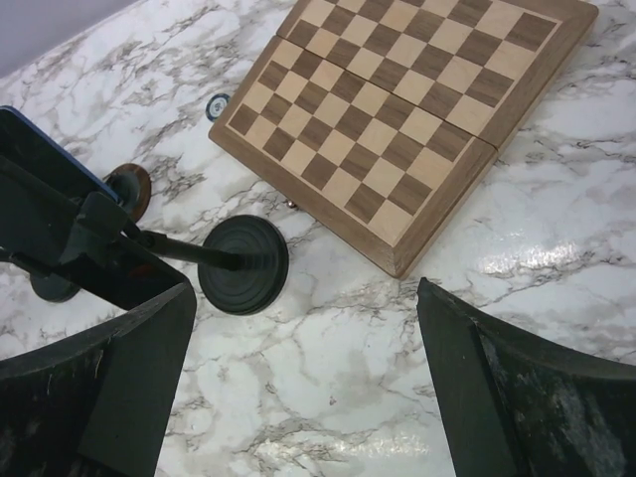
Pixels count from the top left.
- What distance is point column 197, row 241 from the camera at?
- About 18.7 inches.
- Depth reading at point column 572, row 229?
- About 12.7 inches.
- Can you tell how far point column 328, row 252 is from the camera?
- About 15.9 inches.
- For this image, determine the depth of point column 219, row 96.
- About 19.8 inches.
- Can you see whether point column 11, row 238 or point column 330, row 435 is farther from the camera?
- Point column 330, row 435.
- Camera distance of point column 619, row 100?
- About 12.8 inches.
